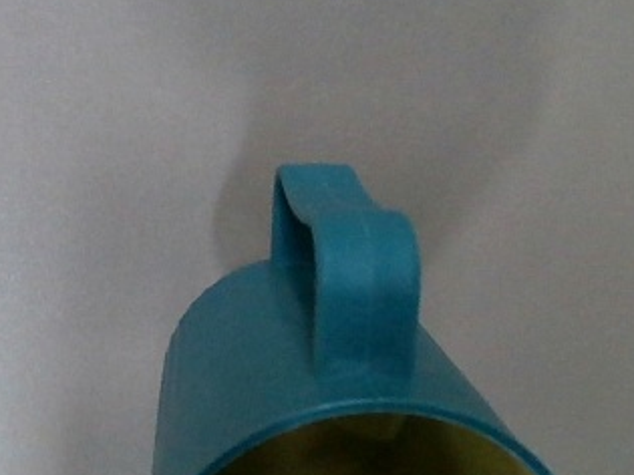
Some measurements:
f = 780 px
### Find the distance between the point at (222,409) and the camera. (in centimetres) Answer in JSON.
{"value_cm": 13.7}

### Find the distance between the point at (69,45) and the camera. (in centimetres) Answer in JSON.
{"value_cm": 23.6}

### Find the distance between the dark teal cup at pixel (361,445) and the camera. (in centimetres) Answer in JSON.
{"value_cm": 22.5}

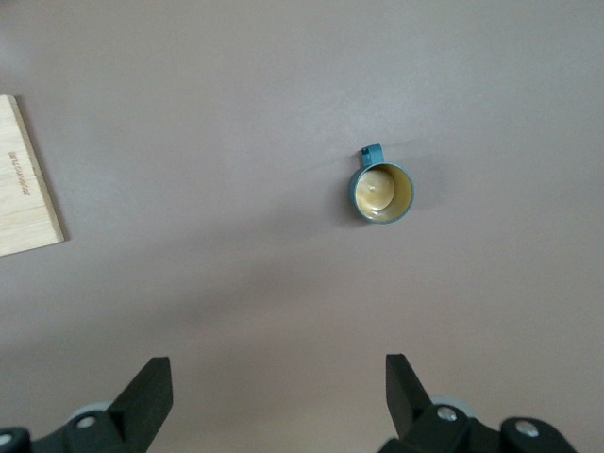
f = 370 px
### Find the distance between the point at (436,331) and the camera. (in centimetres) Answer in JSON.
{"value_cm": 62.0}

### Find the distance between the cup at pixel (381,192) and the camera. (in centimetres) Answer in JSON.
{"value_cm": 57.8}

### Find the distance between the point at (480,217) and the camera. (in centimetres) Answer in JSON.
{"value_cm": 58.4}

